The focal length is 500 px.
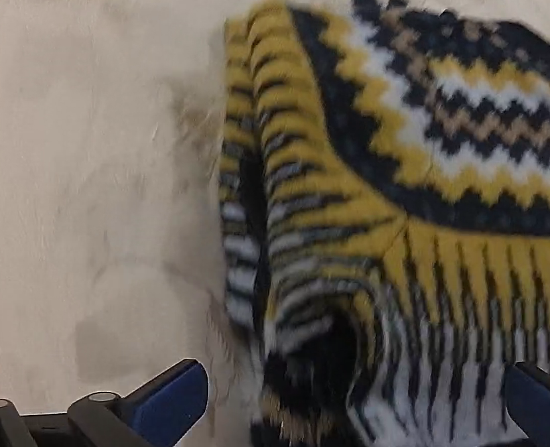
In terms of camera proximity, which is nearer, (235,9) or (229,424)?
(229,424)

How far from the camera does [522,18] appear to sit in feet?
1.12

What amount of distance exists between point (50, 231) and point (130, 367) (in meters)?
0.06

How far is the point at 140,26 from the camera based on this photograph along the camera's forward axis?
0.723 ft

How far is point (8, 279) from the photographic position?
0.16 m

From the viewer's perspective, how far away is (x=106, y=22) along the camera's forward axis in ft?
0.71

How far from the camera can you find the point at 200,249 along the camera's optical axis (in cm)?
19.1

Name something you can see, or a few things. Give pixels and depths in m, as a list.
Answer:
- cream fleece blanket (32, 77): 0.194 m
- sleeve (257, 184): 0.199 m

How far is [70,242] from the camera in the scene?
175 mm

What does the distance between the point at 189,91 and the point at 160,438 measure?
6.03 inches

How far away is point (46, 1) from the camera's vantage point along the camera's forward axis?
20.9cm

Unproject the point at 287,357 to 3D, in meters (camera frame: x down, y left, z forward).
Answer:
(0.046, -0.004, 0.166)

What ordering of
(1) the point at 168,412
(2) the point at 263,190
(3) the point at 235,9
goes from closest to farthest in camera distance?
(1) the point at 168,412
(2) the point at 263,190
(3) the point at 235,9

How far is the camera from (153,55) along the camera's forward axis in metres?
0.22

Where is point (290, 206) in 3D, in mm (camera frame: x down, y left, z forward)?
(-6, -6, 181)

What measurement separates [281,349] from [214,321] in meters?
0.03

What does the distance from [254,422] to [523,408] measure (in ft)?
0.32

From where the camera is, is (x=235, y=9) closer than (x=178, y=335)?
No
